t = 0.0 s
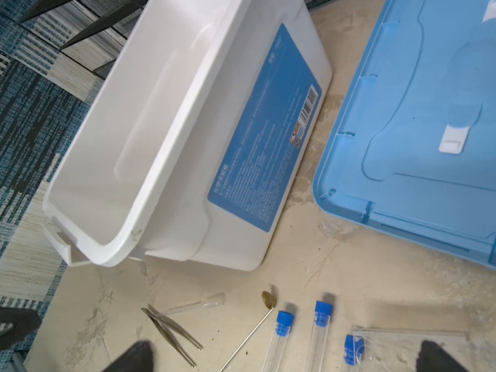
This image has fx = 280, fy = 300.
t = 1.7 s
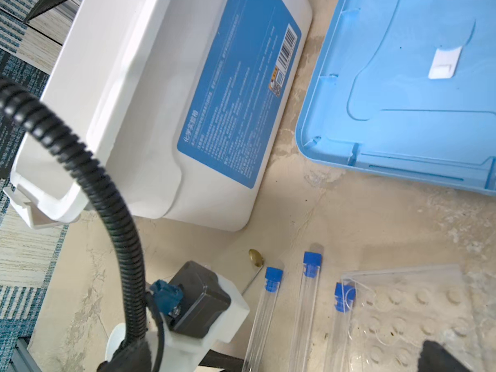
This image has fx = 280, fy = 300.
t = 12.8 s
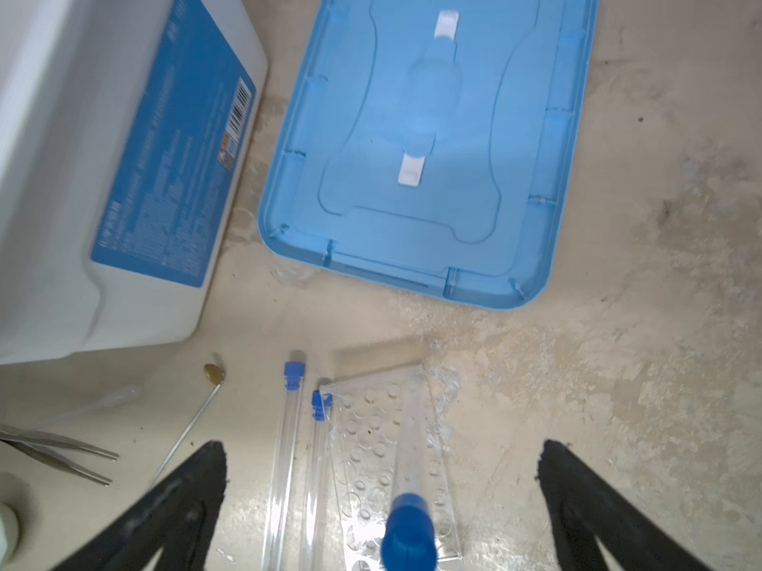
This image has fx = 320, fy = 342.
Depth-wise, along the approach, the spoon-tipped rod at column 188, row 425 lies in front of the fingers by 13.5 cm.
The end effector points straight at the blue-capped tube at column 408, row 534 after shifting 0.8 cm right and 1.5 cm down.
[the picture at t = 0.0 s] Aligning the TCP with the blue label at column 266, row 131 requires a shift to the left.
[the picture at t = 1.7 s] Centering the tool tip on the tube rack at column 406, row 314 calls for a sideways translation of 9.0 cm right.
